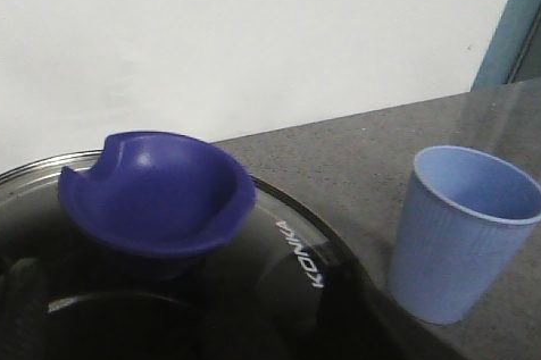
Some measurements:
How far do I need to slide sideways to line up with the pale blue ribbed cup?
17.5 centimeters right, roughly.

